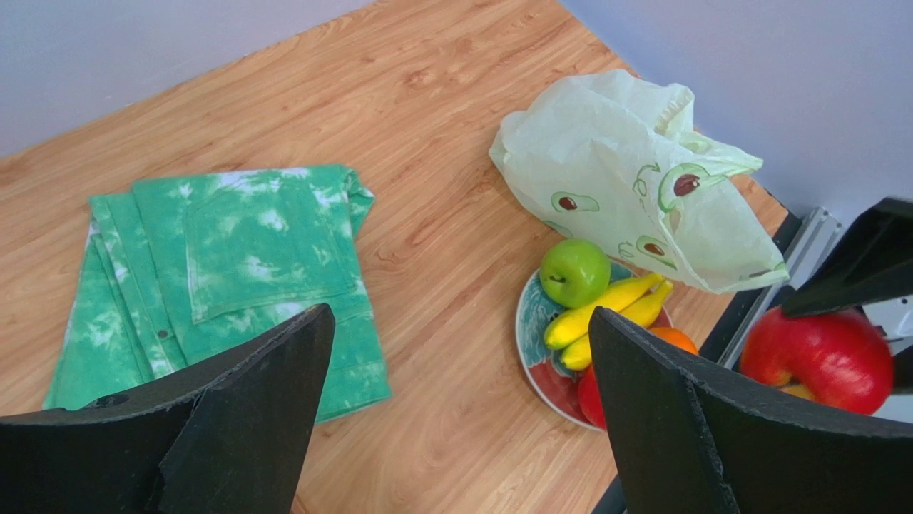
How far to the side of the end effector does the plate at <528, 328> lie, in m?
Right: 0.076 meters.
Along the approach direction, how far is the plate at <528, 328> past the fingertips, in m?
0.210 meters.
